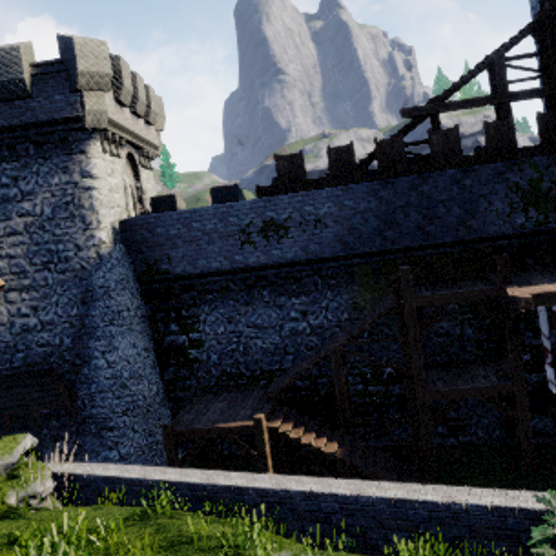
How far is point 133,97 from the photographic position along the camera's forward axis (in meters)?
25.6

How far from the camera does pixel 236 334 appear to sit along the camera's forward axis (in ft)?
77.7

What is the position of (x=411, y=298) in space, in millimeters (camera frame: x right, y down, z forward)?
(4253, 568, 18707)

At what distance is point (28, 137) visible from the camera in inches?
848

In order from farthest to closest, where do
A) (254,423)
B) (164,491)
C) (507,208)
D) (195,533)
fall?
1. (507,208)
2. (254,423)
3. (164,491)
4. (195,533)

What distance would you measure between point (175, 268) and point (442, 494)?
1570cm

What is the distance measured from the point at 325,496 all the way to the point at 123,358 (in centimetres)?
1335

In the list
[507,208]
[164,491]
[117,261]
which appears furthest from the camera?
[117,261]

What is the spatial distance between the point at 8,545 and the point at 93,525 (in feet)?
4.41

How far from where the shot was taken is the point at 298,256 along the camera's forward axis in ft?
73.2

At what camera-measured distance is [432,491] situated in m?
9.74

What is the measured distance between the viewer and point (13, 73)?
20.3 m

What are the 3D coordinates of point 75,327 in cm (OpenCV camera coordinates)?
(-763, 176, 2231)

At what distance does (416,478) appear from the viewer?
61.5 feet

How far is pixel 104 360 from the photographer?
21.8 m

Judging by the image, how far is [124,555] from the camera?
9.20 metres

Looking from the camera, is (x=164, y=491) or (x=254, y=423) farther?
(x=254, y=423)

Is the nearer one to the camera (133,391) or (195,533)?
(195,533)

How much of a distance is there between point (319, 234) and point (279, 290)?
2.84 metres

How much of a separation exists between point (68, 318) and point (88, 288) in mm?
1358

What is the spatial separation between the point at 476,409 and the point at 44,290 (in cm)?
1687

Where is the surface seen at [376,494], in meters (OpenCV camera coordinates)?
(1.62, 3.52, 9.90)

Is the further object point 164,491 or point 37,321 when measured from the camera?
point 37,321
